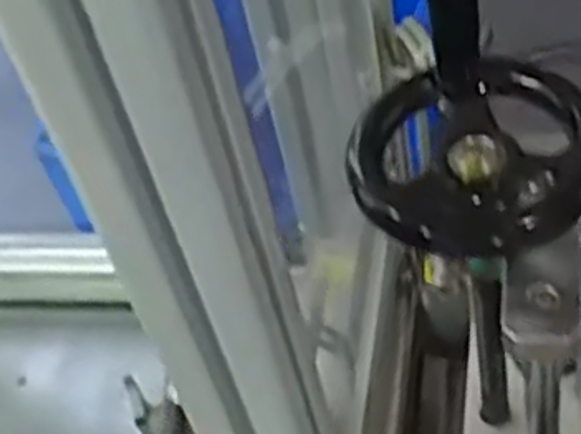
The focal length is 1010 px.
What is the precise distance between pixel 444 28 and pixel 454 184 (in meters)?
0.057

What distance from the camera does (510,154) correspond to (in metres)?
0.366

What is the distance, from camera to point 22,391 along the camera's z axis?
0.771 metres

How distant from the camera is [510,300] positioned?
15.51 inches

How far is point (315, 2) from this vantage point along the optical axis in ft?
1.802

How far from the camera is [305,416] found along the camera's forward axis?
1.242 ft

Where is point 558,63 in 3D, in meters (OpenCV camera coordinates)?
(0.597, -0.343, 2.203)

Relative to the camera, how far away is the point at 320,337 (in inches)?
19.79

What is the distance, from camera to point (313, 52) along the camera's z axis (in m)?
0.570

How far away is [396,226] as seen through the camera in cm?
35.1

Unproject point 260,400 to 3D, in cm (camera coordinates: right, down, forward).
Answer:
(-1.0, 6.3, 35.2)

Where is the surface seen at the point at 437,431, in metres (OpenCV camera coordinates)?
(0.097, 0.142, 0.656)

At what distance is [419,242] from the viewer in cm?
35.0
